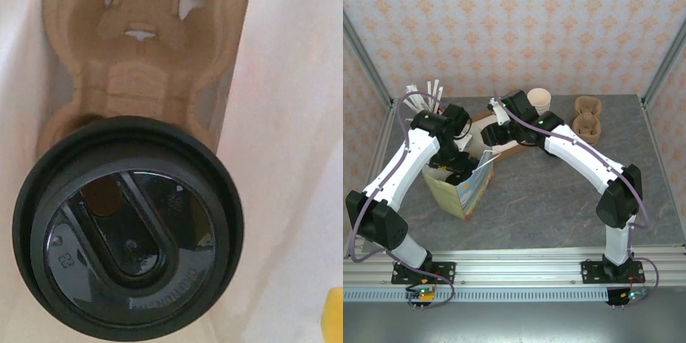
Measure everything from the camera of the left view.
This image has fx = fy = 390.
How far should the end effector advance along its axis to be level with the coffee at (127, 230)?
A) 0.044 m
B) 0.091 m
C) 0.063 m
A
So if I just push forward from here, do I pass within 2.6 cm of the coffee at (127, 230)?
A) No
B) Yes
B
